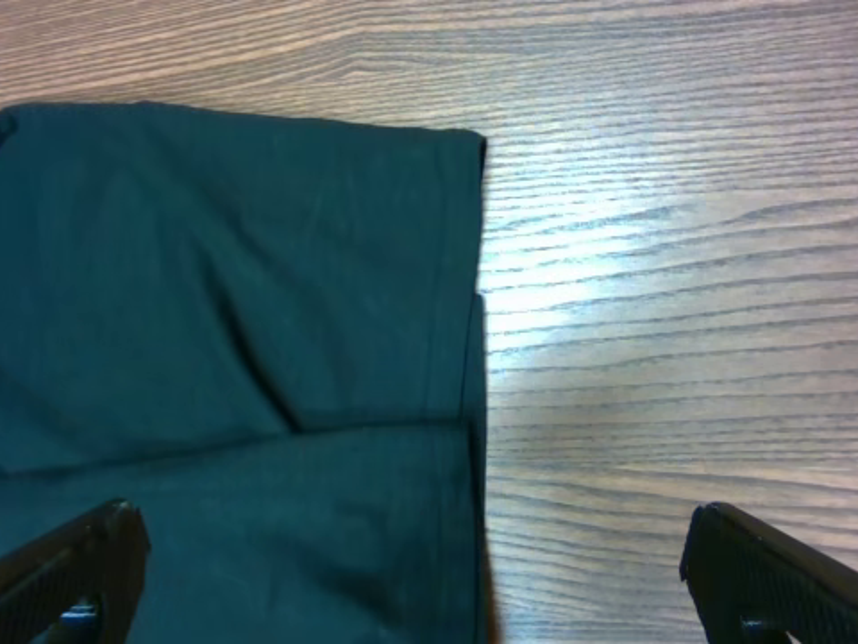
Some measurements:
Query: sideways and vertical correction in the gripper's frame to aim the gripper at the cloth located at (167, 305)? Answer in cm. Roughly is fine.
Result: 14 to the left, then 6 down
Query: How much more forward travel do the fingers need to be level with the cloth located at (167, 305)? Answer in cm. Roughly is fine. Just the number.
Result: 22
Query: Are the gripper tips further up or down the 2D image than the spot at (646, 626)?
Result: up
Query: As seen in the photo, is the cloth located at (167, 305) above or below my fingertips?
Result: above
